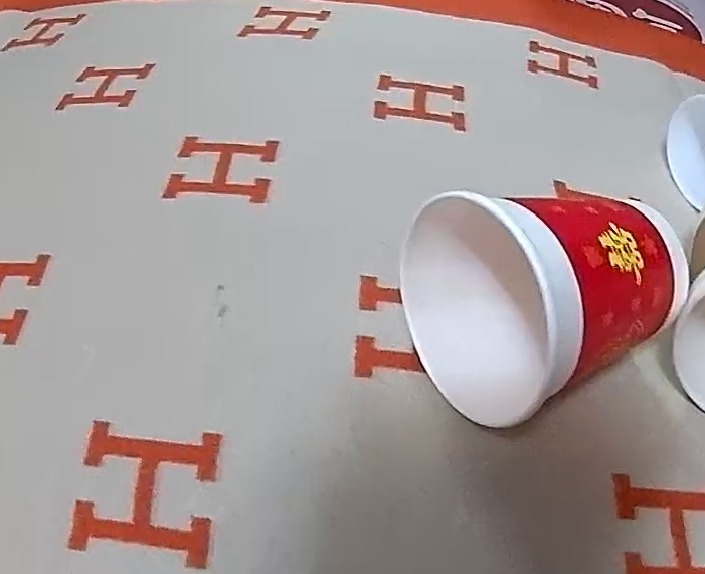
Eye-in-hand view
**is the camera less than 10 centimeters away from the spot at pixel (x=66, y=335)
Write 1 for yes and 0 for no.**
0

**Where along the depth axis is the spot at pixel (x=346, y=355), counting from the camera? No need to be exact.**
about 21 centimeters

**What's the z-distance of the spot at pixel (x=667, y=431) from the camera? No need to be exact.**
about 20 centimeters

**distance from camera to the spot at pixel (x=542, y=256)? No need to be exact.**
about 15 centimeters

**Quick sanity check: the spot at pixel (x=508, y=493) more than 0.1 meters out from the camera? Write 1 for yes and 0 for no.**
1

